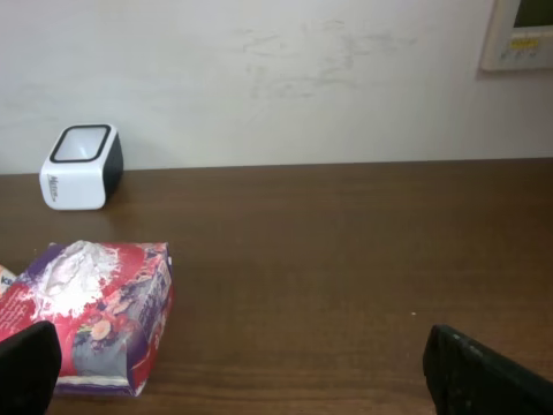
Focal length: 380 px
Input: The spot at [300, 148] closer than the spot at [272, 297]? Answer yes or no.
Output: no
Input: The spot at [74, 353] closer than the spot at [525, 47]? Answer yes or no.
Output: yes
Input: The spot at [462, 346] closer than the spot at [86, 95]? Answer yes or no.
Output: yes
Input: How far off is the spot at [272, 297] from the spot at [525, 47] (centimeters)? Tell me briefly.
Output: Roughly 50.5 cm in a straight line.
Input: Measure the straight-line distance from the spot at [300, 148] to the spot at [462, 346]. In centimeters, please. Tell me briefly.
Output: 55.2 cm or so.
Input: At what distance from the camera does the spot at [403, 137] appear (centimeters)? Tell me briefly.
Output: Looks like 62.0 cm.
